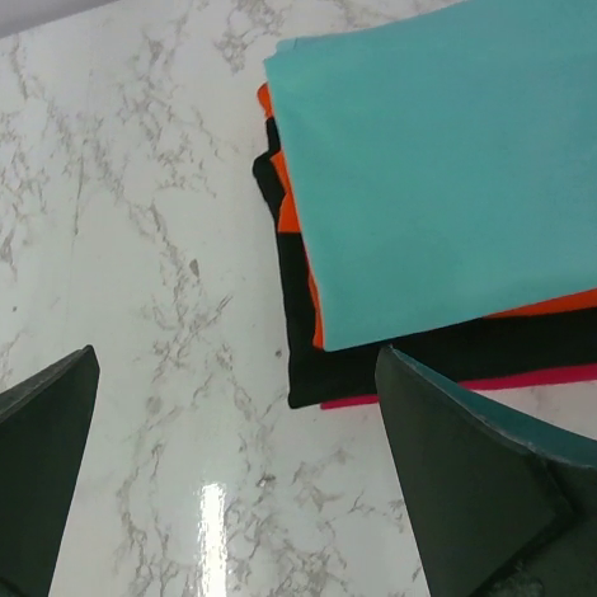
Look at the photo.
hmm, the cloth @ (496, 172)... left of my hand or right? Right.
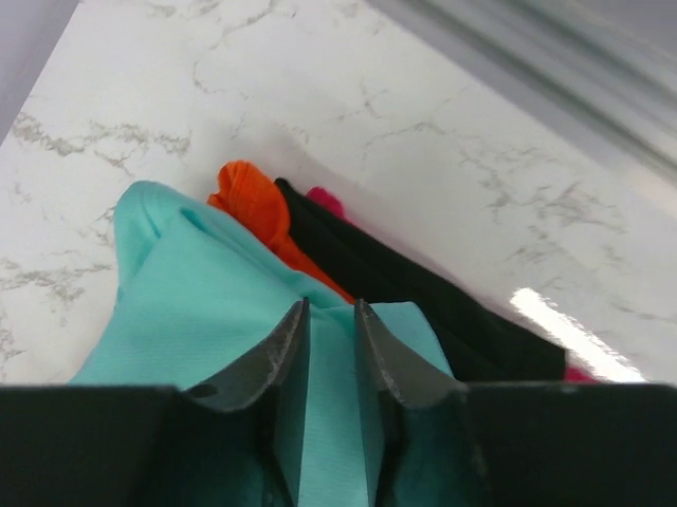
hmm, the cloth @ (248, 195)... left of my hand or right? Left.
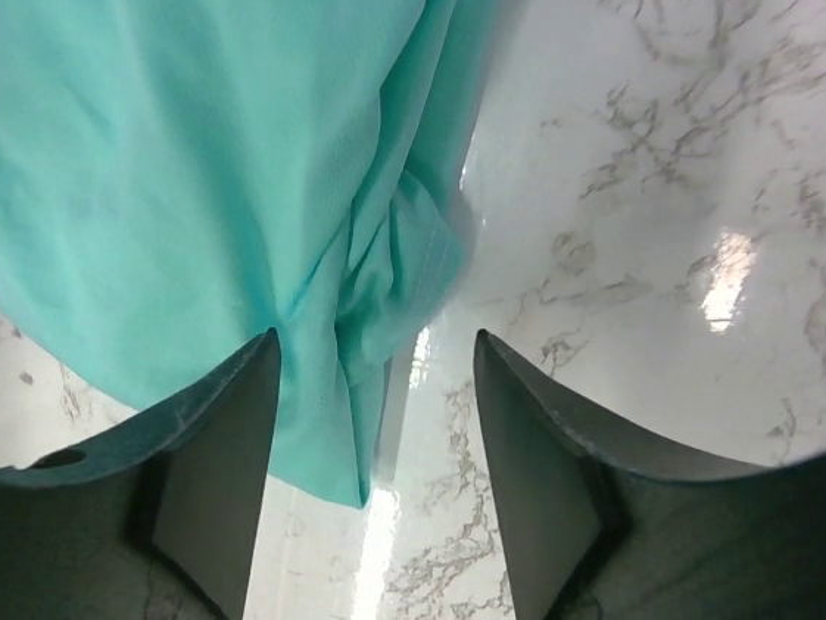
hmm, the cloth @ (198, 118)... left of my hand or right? Left.
